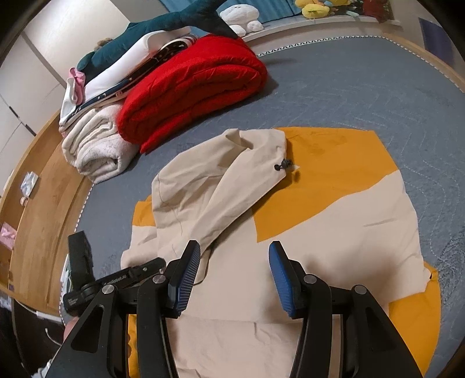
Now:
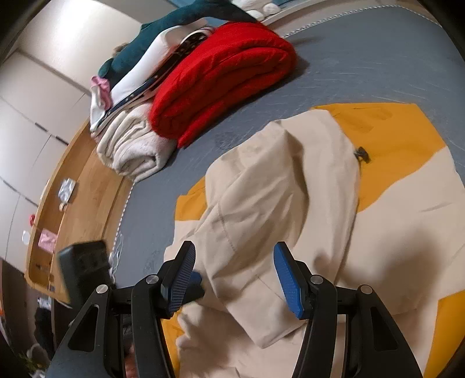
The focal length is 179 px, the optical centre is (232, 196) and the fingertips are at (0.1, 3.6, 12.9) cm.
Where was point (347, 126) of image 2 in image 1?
[301, 147]
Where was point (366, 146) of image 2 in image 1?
[317, 167]
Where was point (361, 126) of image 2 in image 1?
[316, 148]
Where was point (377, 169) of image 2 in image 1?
[324, 188]
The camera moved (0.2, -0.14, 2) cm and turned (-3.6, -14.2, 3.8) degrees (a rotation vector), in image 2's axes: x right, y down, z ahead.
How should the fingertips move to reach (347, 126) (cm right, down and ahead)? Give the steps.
In image 1: (301, 147)
Lens distortion: too large to triangulate
Estimated depth ≈ 22.1 cm
Right of the camera ≈ 17.8 cm
Down from the camera ≈ -11.0 cm
From the fingertips = (right, down, depth) - fingertips = (17.8, -11.0, 22.1) - (0.1, 3.6, 12.9) = (17.7, -14.6, 9.2) cm
Between the fingers? no
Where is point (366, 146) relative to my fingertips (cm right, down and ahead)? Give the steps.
In image 1: (317, 167)
Lens distortion: too large to triangulate
Estimated depth ≈ 18.9 cm
Right of the camera ≈ 18.5 cm
Down from the camera ≈ -6.9 cm
From the fingertips = (right, down, depth) - fingertips = (18.5, -6.9, 18.9) - (0.1, 3.6, 12.9) = (18.4, -10.5, 6.0) cm
Between the fingers? no
